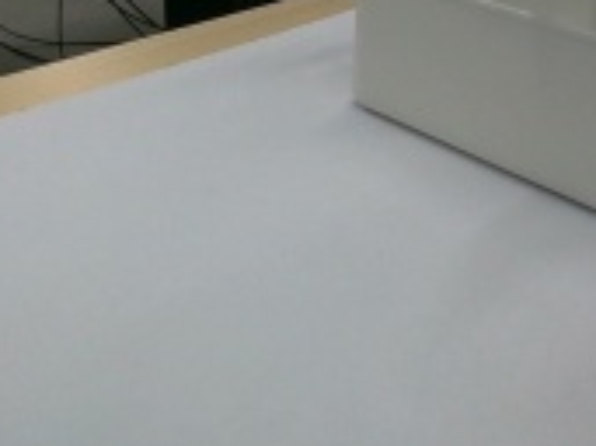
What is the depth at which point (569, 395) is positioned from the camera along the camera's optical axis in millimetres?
308

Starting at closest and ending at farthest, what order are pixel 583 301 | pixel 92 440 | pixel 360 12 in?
1. pixel 92 440
2. pixel 583 301
3. pixel 360 12

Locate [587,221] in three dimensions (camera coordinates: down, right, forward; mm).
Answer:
(-1, 155, 416)

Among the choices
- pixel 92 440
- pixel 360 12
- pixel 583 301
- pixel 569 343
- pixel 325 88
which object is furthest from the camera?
pixel 325 88

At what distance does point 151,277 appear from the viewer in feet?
1.13

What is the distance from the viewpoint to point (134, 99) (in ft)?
1.60

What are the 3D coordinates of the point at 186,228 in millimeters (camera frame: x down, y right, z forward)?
(2, -56, 376)

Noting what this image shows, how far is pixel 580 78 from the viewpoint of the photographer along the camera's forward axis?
0.38 metres

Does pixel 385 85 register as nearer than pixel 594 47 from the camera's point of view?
No

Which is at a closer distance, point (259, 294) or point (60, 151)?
point (259, 294)

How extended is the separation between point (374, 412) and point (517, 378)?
64 mm

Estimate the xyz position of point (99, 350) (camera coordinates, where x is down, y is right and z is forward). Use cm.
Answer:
(5.1, -8.0, 30.2)

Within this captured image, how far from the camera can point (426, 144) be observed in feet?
1.55

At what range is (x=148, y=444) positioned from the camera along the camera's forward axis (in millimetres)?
267

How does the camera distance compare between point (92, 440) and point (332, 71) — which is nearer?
point (92, 440)

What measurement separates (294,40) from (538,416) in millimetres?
390

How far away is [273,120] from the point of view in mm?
484

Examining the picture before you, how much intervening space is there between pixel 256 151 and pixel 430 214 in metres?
0.11

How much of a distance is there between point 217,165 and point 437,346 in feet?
0.56

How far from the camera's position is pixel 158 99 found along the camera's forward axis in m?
0.49

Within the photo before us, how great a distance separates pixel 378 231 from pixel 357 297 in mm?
56

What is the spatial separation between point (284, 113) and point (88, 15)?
6.068 ft

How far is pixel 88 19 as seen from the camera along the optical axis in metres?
2.16
